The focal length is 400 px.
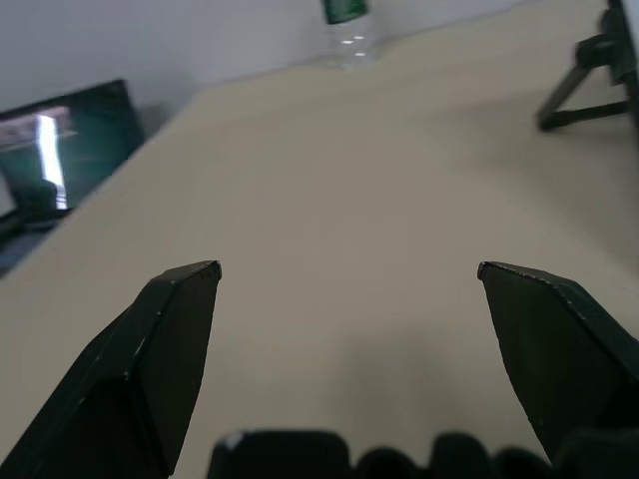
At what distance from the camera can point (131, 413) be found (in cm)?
6.0

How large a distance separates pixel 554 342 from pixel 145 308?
0.246 feet

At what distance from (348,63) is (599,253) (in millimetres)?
458

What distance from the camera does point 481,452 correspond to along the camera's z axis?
5.5 centimetres

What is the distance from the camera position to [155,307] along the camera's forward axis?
6.9 centimetres

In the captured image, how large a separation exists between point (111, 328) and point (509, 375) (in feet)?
0.274

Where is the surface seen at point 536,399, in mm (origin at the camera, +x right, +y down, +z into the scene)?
(44, 32, 78)

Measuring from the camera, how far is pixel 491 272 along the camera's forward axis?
0.100 metres

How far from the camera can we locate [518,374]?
0.279ft

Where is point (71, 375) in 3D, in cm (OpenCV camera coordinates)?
(-3.8, 2.0, 5.9)

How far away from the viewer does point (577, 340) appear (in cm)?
6.7

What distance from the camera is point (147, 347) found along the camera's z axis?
0.063 metres

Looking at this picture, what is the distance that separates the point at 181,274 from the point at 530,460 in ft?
0.230

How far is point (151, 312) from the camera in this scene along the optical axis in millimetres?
68

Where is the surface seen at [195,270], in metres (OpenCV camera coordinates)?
(-0.028, 0.007, 0.089)

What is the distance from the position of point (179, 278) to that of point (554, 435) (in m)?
0.078

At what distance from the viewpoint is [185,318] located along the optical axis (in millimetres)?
76
